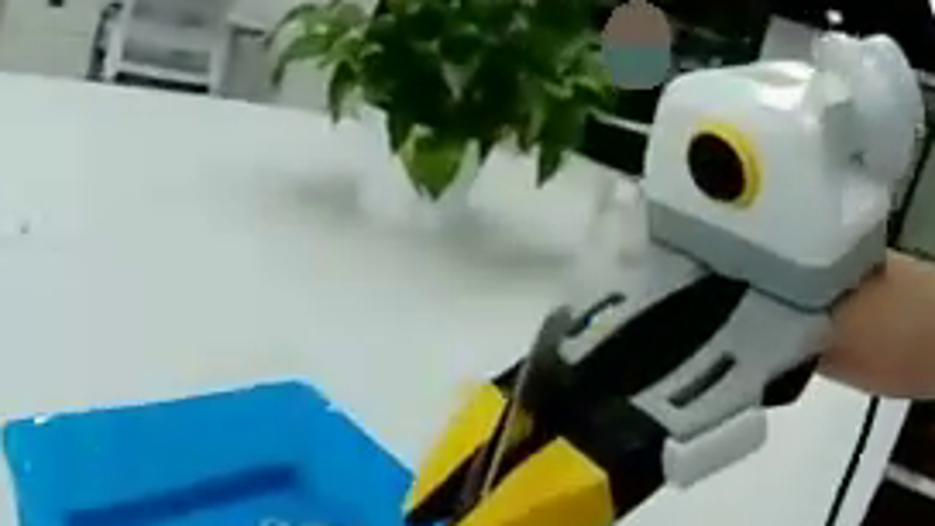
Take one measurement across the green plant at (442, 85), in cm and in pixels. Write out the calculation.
Real size ≈ 32.6 cm
Endpoints: (328, 94), (606, 73)
Size in pixels = √((606 - 328)² + (94 - 73)²) = 279 px
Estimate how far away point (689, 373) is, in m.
0.205
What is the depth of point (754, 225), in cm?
21.1
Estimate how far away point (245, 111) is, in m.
1.176
